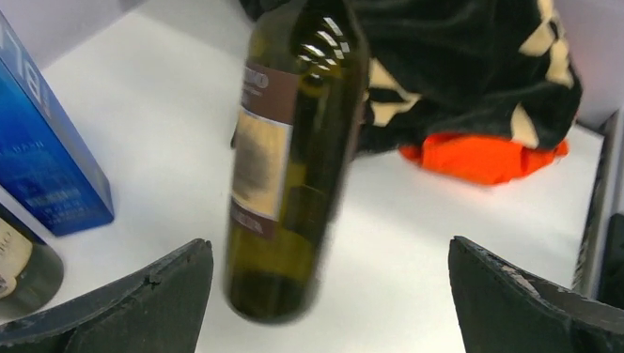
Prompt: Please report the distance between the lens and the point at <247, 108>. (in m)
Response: From the viewpoint of this photo, the point at <247, 108> is 0.219 m away.

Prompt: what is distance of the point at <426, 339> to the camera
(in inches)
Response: From the viewpoint of this photo, the point at <426, 339> is 15.4 in away.

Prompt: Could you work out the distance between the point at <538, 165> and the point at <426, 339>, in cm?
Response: Taking depth into account, the point at <538, 165> and the point at <426, 339> are 28.3 cm apart.

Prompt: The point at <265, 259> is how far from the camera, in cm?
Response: In this image, the depth of the point at <265, 259> is roughly 24.3 cm.

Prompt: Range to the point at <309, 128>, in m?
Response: The distance between the lens and the point at <309, 128> is 0.210 m.

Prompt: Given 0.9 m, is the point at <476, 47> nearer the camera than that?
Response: Yes

